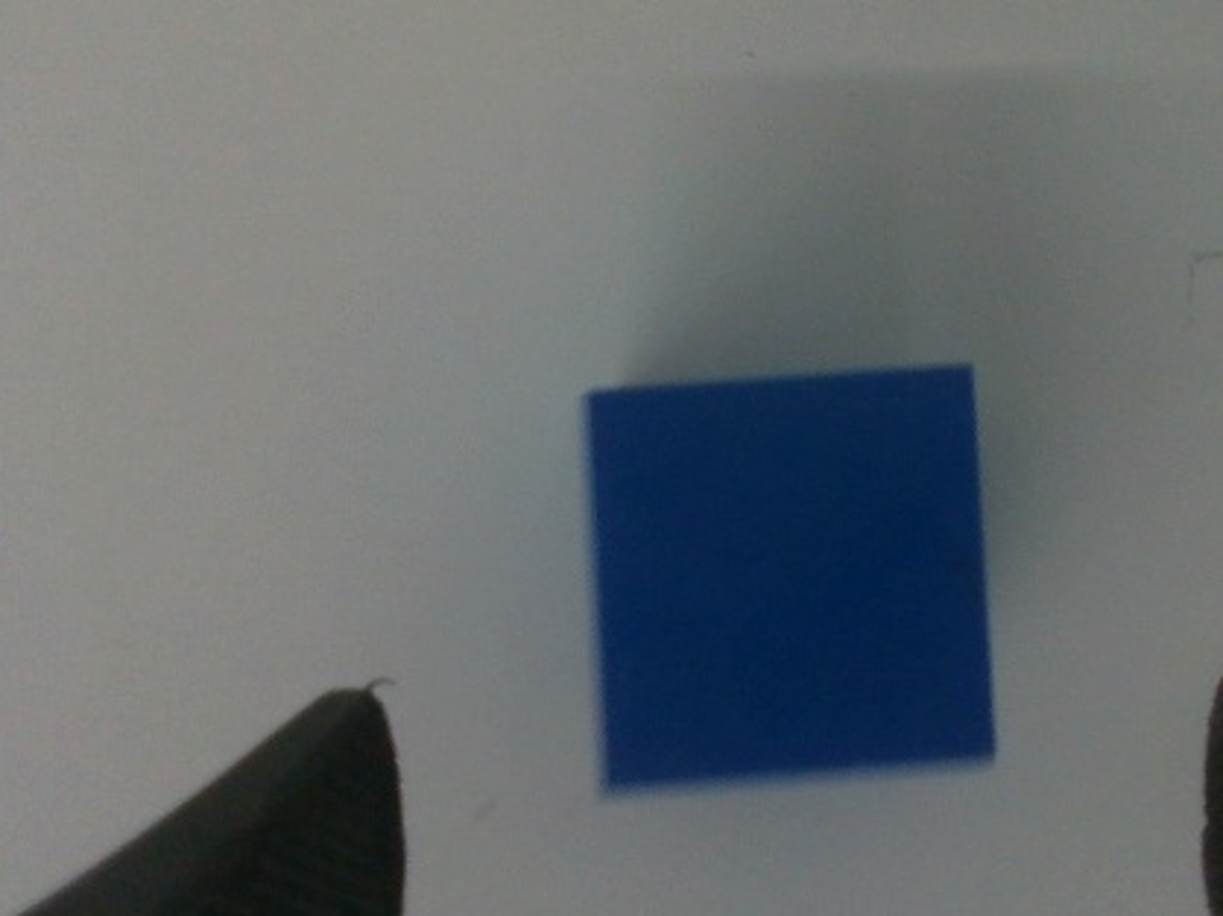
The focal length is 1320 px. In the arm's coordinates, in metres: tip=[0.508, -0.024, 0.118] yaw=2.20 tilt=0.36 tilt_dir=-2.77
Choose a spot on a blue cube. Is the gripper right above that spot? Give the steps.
Blue cube: pixel (788, 580)
Spot straight below the gripper: (754, 674)
Gap right in the picture: about 0.005 m
Gap up in the picture: about 0.011 m
Picture right, in the arm's axes = (cos(yaw), sin(yaw)) = (cos(2.20), sin(2.20)) = (-0.589, 0.808)
Picture up, in the arm's axes = (-sin(yaw), cos(yaw)) = (-0.808, -0.589)
Move = gap right * picture right + gap up * picture up = 0.005 * (-0.589, 0.808) + 0.011 * (-0.808, -0.589) = (-0.012, -0.002) m
Goal = tip + move = (0.508, -0.024) + (-0.012, -0.002) = (0.496, -0.026) m
Length of the move = sqrt((-0.012)^2 + (-0.002)^2) = 0.012 m
Lined up (within 0.02 m)? 0.012 < 0.02, so yes
